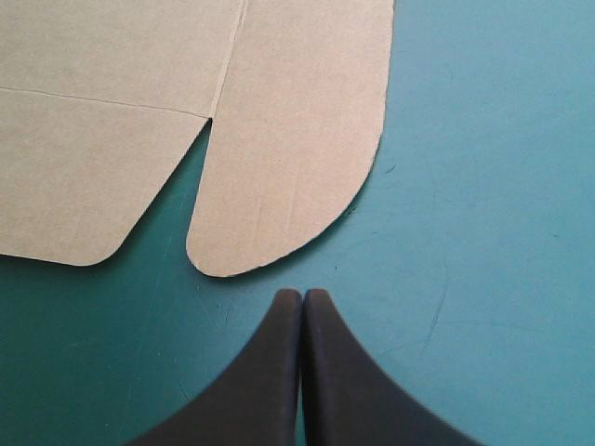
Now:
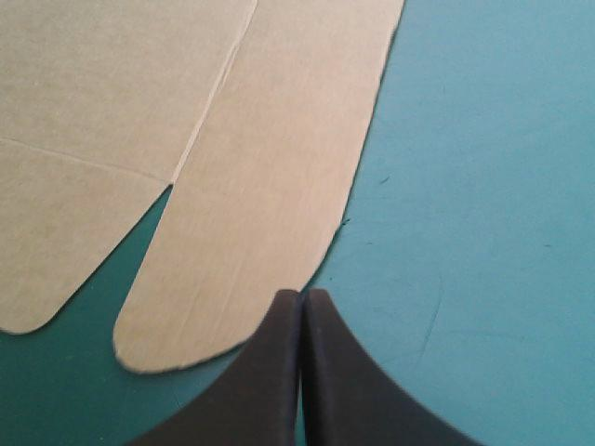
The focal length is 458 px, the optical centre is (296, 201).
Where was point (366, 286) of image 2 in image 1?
[372, 275]
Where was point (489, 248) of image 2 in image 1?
[496, 238]
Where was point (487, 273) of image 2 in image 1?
[494, 263]
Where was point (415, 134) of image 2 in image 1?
[421, 122]
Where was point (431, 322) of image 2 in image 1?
[437, 312]
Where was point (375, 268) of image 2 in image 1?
[380, 258]
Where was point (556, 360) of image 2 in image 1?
[562, 350]
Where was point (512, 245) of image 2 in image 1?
[519, 235]
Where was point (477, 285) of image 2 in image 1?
[483, 275]
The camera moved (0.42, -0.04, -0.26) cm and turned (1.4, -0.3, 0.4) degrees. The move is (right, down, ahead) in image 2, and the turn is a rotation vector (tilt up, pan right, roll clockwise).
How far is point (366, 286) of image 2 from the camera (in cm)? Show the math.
Same point in image 1: (372, 275)
Lens distortion: small
Without the rotation = (372, 275) rotated by (-1.4, 0.3, -0.4) degrees = (375, 286)
Parallax in x = 375 − 366 = 9 px, too small to triangulate
Estimated depth ≈ 22.9 cm
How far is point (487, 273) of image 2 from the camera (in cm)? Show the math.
Same point in image 1: (494, 263)
Lens distortion: small
Without the rotation = (494, 263) rotated by (-1.4, 0.3, -0.4) degrees = (498, 273)
Parallax in x = 498 − 487 = 11 px
Pixels from centre = 498 − 296 = 202 px
Depth = (focal length × move right − pixels from centre × move ahead) / parallax = (458 × 0.42 − 202 × (-0.26)) / 11 = (192.36 − (-52.52)) / 11 = 244.88 / 11 = 22.3 cm
